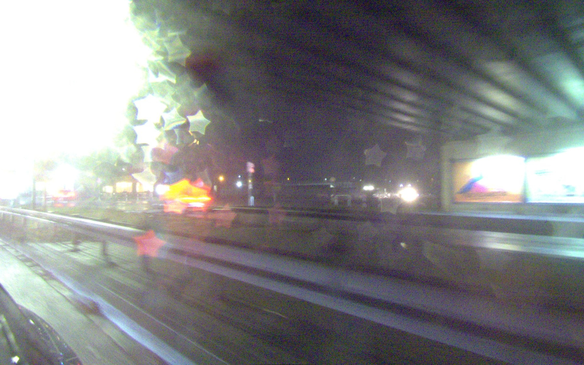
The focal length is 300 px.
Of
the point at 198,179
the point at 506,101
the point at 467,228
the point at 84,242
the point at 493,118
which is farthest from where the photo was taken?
the point at 198,179

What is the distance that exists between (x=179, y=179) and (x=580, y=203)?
151ft

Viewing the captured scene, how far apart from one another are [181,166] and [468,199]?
41.2 m

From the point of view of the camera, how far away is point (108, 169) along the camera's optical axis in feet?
175

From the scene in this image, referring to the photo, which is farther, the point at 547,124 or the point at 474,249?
the point at 474,249

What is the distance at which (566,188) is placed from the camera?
16448 millimetres

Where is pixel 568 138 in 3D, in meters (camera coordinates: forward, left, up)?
(16.47, -15.26, 2.27)

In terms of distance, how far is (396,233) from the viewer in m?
11.3

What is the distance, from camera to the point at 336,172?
29.9 meters

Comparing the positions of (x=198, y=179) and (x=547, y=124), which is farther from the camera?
(x=198, y=179)

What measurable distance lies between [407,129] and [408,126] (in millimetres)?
678

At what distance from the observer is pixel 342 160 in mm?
29902

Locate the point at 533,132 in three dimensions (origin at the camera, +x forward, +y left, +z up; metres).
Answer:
(17.91, -14.50, 2.80)

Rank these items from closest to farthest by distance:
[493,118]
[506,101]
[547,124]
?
[506,101] → [493,118] → [547,124]

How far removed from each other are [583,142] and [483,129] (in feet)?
15.1

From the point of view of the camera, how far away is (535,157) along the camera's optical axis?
17333 mm

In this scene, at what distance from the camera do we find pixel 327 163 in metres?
30.0

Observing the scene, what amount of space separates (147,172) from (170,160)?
5120 mm

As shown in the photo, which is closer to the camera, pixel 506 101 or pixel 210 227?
pixel 210 227

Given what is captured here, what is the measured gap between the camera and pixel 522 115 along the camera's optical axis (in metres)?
17.2

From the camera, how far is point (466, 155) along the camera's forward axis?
19.8 meters

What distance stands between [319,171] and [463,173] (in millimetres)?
13369

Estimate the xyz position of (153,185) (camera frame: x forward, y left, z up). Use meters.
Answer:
(49.63, 21.94, -0.57)
